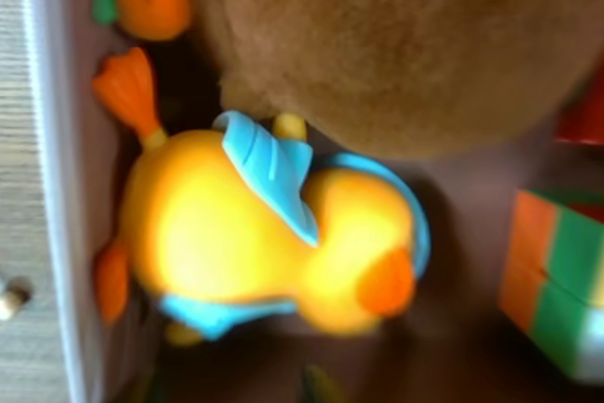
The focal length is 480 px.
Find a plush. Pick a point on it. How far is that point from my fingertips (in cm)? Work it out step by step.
Where the fingertips would meet: at (229, 389), depth ~ 9.5 cm
Plush: at (421, 49), depth ~ 9.7 cm
Ahead = object depth - fingertip depth = 9.7 - 9.5 = 0.2 cm
Right of the fingertips ~ 3.9 cm
Down from the fingertips ~ -6.8 cm
Distance = sqrt(ahead**2 + right**2 + down**2) = sqrt(0.2**2 + 3.9**2 + (-6.8)**2) = 7.8 cm
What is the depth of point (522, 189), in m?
0.177
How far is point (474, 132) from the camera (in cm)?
11.0
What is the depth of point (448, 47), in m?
0.096
